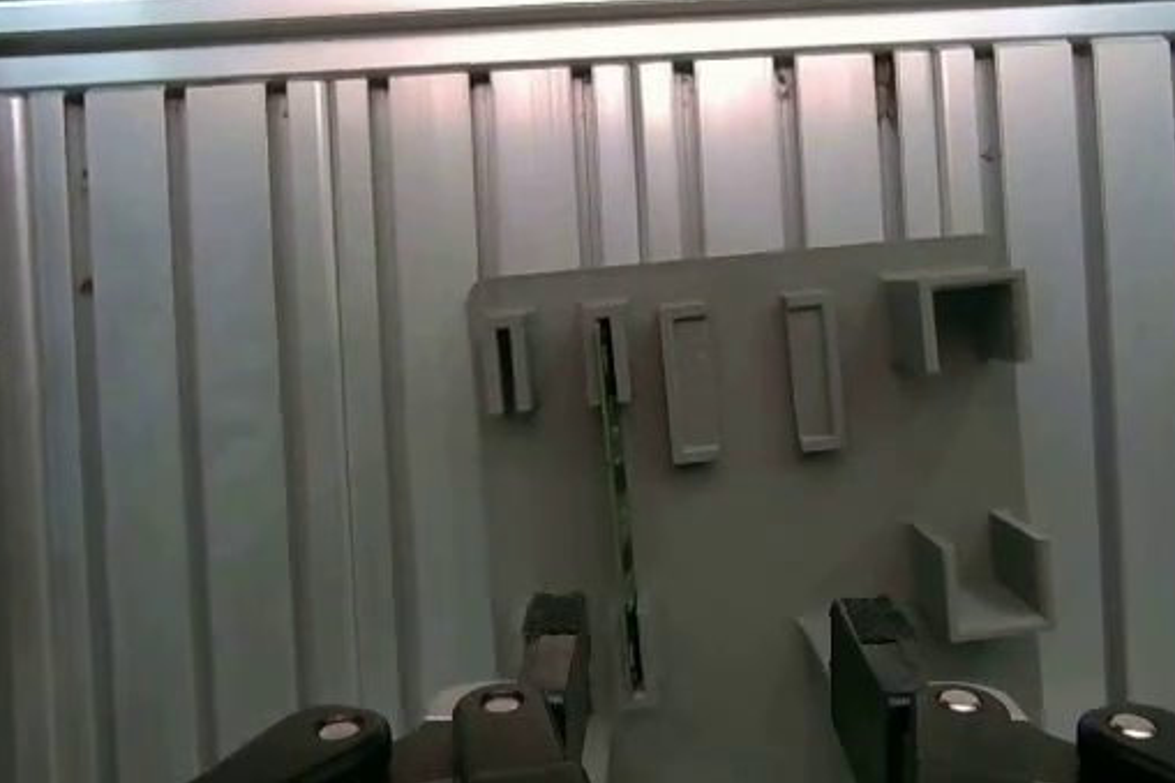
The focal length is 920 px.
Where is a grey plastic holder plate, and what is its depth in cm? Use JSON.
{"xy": [790, 456], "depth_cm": 35.0}
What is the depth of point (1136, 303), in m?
0.360
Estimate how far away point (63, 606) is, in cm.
35.1
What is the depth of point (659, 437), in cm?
34.8
